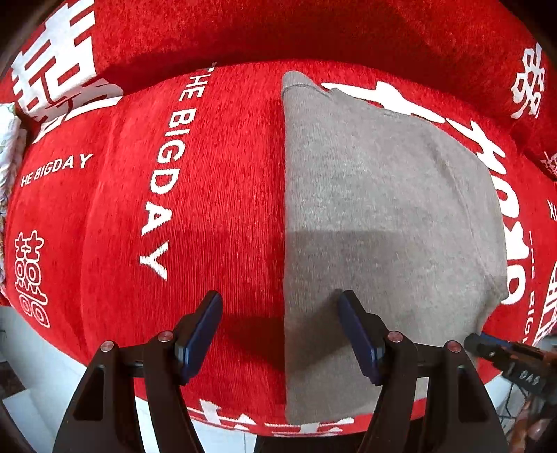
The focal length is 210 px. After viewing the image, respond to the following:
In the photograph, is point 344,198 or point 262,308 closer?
point 344,198

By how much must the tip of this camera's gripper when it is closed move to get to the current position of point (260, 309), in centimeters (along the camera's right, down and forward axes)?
(-1.6, 2.3, 3.6)

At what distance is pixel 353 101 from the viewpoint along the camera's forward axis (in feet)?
0.558

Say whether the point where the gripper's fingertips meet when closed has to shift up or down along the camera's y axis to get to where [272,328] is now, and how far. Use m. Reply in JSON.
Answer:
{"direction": "down", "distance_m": 0.039}

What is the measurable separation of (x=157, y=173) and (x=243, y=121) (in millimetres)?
105

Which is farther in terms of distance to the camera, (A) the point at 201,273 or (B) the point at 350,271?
(A) the point at 201,273

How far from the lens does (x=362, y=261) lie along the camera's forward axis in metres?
0.128

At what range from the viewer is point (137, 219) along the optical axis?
0.600ft

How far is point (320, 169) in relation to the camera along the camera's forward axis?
0.135 metres

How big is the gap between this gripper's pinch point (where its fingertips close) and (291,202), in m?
0.058

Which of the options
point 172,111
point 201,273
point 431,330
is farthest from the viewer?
point 172,111

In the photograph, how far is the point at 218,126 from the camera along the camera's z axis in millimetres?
201

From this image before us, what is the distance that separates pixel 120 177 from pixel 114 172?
0.076ft

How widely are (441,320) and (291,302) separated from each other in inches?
4.76

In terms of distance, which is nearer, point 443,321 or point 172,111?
point 443,321

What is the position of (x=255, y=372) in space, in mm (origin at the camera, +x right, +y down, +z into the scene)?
(-23, 118, 162)

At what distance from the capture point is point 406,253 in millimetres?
129

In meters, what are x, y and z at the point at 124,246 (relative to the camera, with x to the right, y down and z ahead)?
(-0.162, 0.009, 0.181)

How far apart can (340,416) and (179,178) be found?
25.7 cm

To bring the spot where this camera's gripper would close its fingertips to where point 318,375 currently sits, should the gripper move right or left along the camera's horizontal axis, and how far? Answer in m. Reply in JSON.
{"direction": "right", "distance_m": 0.026}

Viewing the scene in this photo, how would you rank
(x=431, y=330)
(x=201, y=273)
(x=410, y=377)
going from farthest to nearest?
1. (x=201, y=273)
2. (x=431, y=330)
3. (x=410, y=377)

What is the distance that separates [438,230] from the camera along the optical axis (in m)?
0.133

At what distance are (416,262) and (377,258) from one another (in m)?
0.033

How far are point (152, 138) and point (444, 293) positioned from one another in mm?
331

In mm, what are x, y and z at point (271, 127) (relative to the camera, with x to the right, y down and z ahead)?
(-10, -111, 200)

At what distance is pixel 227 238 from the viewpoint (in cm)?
17.6

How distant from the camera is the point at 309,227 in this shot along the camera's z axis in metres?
0.132
